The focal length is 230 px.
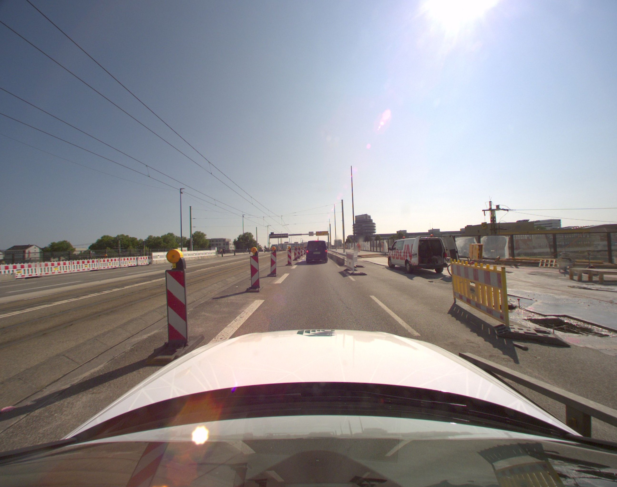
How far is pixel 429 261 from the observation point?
12.6m

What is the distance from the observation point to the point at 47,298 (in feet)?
23.8

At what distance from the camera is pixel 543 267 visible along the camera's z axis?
44.7 ft

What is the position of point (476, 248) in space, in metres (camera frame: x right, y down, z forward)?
(11.11, 0.45, 15.65)

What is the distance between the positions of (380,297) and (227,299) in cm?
445

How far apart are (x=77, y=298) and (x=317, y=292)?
284 inches

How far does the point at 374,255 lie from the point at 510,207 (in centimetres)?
1653

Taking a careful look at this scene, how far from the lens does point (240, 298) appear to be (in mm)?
7172

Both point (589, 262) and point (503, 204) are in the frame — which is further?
point (503, 204)

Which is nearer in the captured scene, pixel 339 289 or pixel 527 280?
pixel 339 289

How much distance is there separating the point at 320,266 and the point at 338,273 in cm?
400

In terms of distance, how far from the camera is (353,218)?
31521 mm

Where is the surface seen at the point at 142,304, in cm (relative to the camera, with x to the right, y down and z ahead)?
(-412, 150, 560)

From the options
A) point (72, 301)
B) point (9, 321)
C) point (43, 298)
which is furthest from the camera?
point (43, 298)

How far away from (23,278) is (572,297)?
28.8 meters

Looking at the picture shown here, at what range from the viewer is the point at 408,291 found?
748 centimetres

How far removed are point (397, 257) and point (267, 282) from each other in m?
8.88

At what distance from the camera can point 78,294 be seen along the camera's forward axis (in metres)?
7.88

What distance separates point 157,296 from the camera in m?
6.77

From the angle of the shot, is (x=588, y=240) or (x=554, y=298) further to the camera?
(x=588, y=240)

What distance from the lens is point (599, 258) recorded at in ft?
41.9

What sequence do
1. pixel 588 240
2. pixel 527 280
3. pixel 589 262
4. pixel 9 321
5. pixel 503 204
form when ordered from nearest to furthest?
pixel 9 321 → pixel 527 280 → pixel 589 262 → pixel 588 240 → pixel 503 204

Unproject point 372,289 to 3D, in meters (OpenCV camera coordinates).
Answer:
(1.99, 1.56, 7.72)
